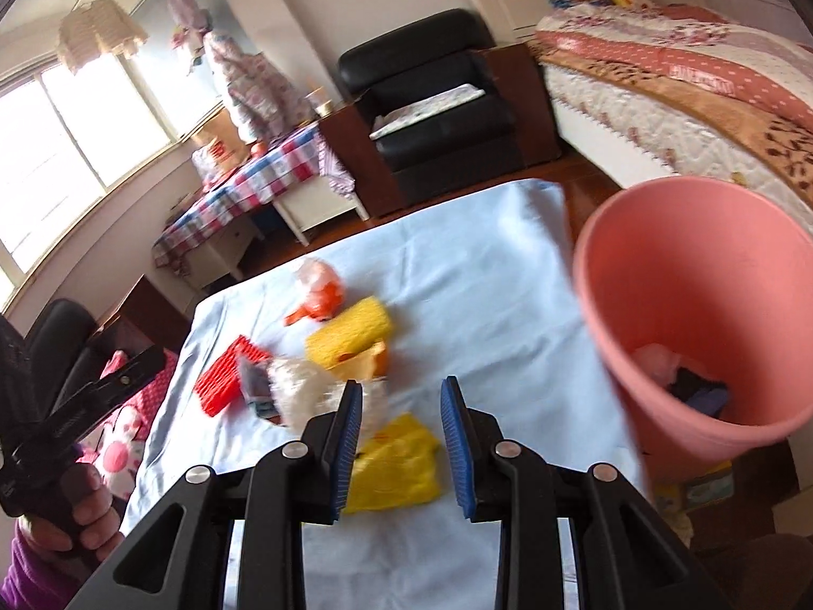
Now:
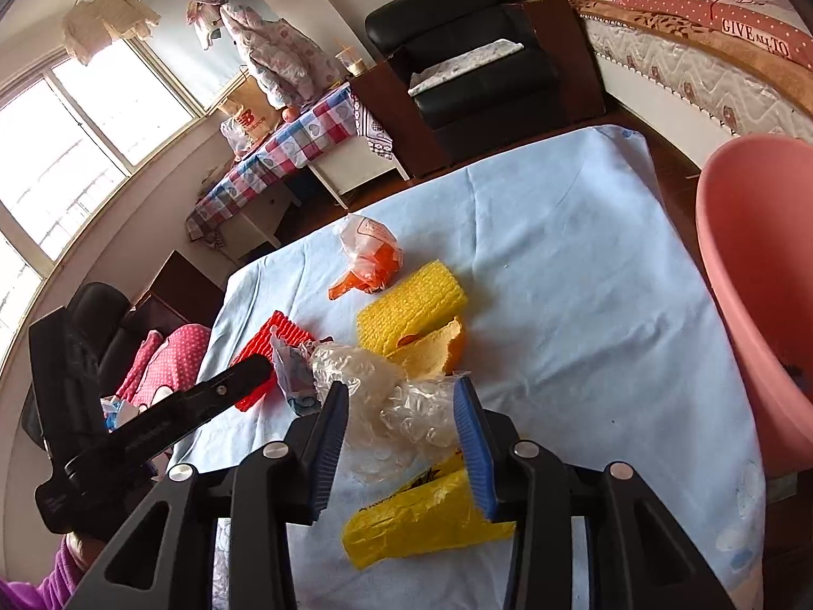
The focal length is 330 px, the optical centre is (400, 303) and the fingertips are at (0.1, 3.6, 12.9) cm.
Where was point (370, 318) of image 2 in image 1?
[317, 341]
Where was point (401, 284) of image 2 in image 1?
[343, 314]
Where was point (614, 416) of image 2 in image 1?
[500, 413]
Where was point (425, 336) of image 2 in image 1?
[358, 354]
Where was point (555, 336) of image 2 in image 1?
[457, 353]
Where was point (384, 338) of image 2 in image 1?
[327, 356]
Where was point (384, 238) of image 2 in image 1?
[331, 276]
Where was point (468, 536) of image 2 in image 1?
[385, 500]
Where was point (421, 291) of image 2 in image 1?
[357, 320]
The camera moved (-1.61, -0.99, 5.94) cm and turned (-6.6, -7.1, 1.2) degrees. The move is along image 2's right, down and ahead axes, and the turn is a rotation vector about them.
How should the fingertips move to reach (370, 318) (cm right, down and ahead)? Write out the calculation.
In image 1: (317, 341)
Lens distortion: small
Without the rotation = (317, 341) rotated by (6.6, 7.1, -1.2) degrees = (360, 304)
Shift in y = 304 - 318 = -14 px
Pixels from centre = 304 - 303 = 1 px
Depth = (focal length * move down - pixels from centre * move ahead) / shift = (330 * (-0.99) - 1 * 5.94) / (-14) = (-326.7 - 5.94) / (-14) = -332.64 / (-14) = 23.8 cm
Right of the camera = (x - centre x) * depth / focal length = (370 - 400) * 23.8 / 330 = -2.2 cm
Down from the camera = (y - centre y) * depth / focal length = (318 - 303) * 23.8 / 330 = 1.1 cm
From the fingertips = (right, down, depth) - fingertips = (-2.2, 1.1, 23.8) - (0.1, 3.6, 12.9) = (-2.3, -2.5, 10.9) cm
Between the fingers? no
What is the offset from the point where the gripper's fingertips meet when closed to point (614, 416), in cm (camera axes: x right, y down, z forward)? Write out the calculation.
In image 1: (500, 413)
Lens distortion: too large to triangulate
Depth ~ 12.5 cm
Right of the camera ~ 10.1 cm
Down from the camera ~ 5.3 cm
From the fingertips = (right, down, depth) - fingertips = (10.1, 5.3, 12.5) - (0.1, 3.6, 12.9) = (10.0, 1.7, -0.4) cm
Between the fingers? no
